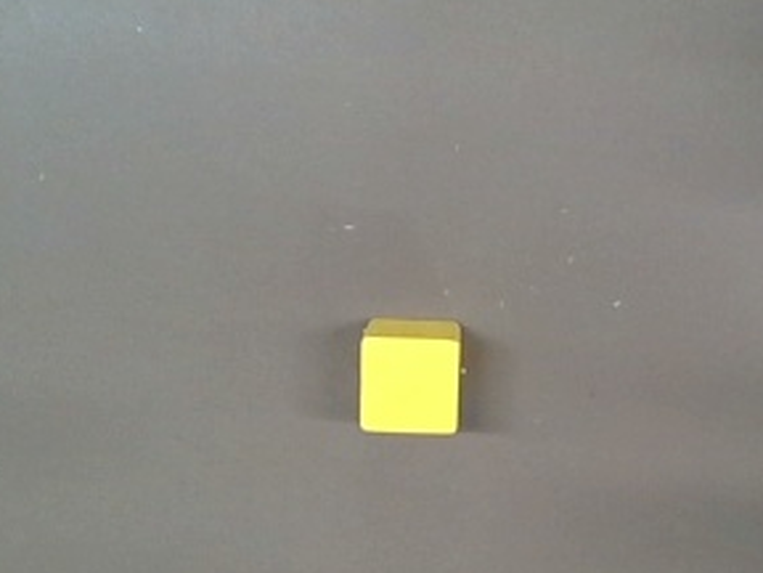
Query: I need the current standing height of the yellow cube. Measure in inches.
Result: roughly 2.0 inches
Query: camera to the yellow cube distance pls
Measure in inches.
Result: roughly 20.4 inches
